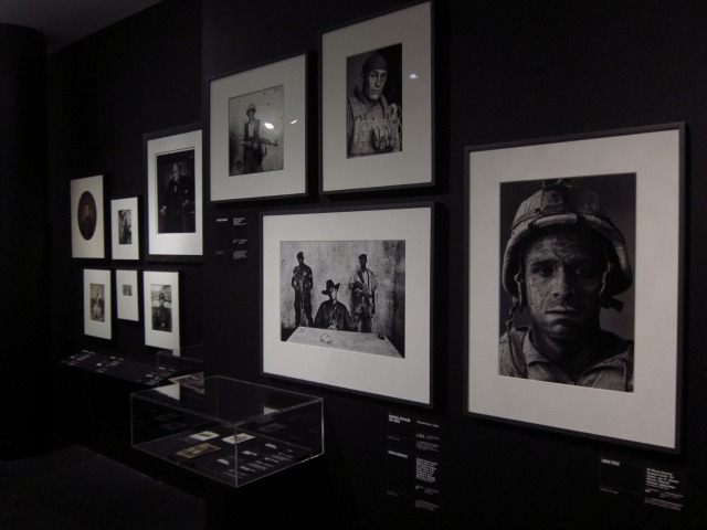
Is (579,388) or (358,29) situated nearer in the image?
(579,388)

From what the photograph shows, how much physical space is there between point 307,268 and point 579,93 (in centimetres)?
144

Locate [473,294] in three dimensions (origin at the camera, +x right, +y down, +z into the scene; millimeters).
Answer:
(475, 116, 2293)

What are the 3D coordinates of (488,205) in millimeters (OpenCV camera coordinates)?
(524, -229, 2240)

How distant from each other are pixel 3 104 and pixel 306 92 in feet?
12.4

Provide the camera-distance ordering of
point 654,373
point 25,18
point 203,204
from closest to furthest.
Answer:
point 654,373 < point 203,204 < point 25,18

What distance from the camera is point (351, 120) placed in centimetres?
264

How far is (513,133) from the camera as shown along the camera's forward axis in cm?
222

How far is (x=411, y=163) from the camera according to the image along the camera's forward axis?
2.44 meters

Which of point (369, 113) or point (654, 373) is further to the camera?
point (369, 113)

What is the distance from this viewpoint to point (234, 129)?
314cm

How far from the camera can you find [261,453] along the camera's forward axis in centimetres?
250

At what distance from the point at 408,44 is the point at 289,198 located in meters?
0.95

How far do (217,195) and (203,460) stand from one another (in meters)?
1.42

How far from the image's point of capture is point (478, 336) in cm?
228

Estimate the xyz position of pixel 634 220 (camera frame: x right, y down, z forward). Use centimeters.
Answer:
(94, -15, 192)

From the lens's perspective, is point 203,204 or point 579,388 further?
point 203,204

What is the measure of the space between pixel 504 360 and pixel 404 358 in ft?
1.48

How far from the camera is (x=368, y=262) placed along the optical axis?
261 cm

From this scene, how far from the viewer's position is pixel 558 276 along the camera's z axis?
2.08 meters

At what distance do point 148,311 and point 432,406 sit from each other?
9.92 ft

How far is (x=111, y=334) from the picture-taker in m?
5.13

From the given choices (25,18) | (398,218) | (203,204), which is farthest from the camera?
(25,18)
